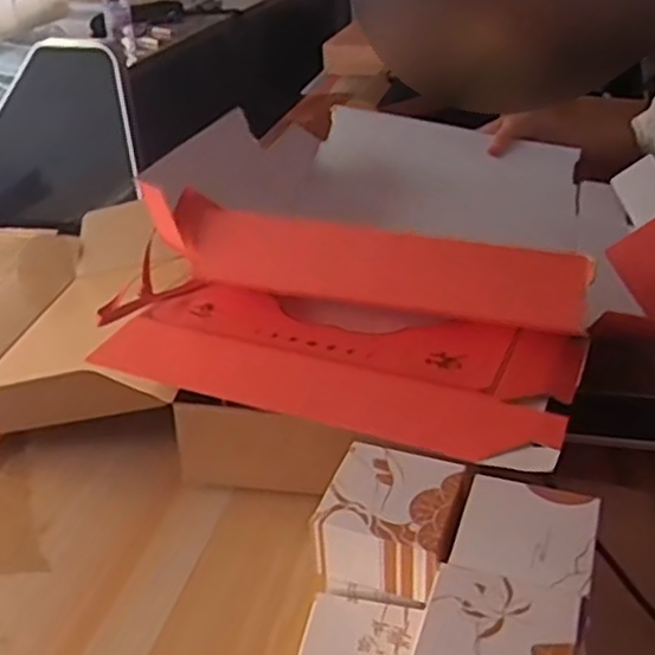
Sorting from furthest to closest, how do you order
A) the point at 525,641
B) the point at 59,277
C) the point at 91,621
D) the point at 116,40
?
1. the point at 116,40
2. the point at 59,277
3. the point at 91,621
4. the point at 525,641

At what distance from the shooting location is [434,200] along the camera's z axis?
108.4 cm

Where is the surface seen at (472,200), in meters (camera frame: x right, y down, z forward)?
(0.201, -0.176, 1.087)

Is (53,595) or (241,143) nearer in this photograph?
(53,595)

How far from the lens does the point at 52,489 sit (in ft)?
2.280

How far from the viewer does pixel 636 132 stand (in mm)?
1180

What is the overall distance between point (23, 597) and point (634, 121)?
101.4 centimetres

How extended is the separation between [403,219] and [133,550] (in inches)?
25.11

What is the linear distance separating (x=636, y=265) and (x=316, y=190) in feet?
1.657

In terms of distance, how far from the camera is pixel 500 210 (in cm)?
107.9

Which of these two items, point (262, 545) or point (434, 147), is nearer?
point (262, 545)

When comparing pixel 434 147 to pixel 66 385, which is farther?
pixel 434 147

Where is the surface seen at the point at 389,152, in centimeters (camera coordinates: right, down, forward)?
(8.3, -23.7, 105.7)

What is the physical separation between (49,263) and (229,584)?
22.68 inches

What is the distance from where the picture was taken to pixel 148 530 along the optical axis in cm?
65.0

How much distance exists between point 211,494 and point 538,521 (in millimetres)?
293

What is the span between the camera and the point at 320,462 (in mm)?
667

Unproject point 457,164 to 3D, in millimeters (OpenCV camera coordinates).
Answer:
(179, -224, 1072)

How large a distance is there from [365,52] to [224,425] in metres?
1.428

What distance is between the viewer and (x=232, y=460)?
0.672 m

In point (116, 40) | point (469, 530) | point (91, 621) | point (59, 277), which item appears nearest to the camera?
point (469, 530)

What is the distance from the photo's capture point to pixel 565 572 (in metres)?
0.478

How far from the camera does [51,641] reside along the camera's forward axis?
0.574 metres
